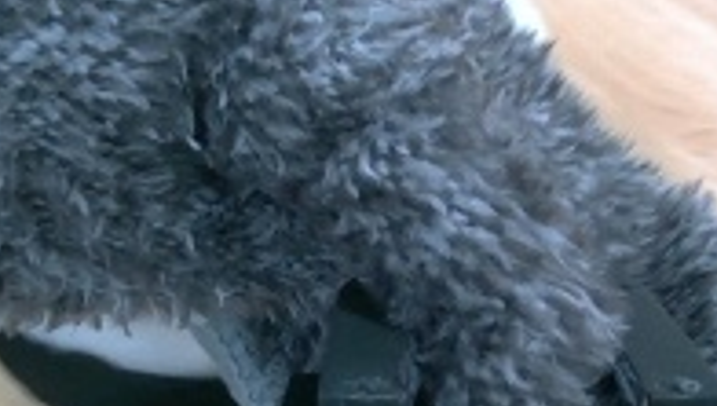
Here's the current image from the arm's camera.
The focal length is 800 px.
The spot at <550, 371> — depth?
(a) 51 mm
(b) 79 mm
(b) 79 mm
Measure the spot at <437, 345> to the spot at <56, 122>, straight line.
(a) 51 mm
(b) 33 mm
(a) 51 mm
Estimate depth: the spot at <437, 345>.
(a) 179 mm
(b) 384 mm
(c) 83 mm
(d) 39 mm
(c) 83 mm
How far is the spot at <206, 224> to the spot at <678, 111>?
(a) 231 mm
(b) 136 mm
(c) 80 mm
(a) 231 mm
